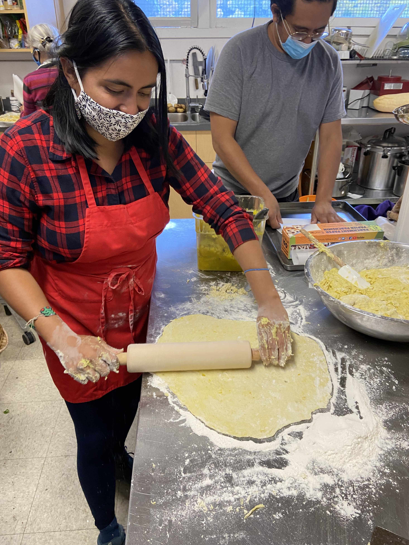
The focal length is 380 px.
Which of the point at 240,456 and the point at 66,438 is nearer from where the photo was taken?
the point at 240,456

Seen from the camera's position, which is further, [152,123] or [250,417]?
[152,123]

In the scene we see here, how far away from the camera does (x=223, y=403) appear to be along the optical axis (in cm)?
89

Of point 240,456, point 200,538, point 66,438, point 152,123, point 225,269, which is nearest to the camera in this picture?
point 200,538

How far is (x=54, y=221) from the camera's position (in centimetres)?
100

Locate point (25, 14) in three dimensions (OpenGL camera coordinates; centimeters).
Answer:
(-147, 212, -310)

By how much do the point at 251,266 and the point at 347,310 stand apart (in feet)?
1.03

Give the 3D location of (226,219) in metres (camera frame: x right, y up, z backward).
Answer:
(0.07, 0.17, -1.22)

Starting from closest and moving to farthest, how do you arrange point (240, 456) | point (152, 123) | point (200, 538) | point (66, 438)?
point (200, 538) < point (240, 456) < point (152, 123) < point (66, 438)

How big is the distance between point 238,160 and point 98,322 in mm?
993

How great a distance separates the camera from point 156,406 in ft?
2.86

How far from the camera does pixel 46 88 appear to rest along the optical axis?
191 cm

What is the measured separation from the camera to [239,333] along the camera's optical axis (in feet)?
3.64

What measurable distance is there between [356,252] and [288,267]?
24cm

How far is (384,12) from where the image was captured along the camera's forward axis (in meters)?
3.57

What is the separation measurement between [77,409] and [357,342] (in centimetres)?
88

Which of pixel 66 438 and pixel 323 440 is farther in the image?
pixel 66 438

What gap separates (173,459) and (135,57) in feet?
2.91

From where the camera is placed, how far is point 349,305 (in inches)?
41.6

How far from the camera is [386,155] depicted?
10.5 ft

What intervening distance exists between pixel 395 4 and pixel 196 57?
1948mm

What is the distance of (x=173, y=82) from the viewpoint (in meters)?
3.74

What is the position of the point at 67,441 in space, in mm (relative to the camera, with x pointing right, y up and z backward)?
(-665, -824, -1846)
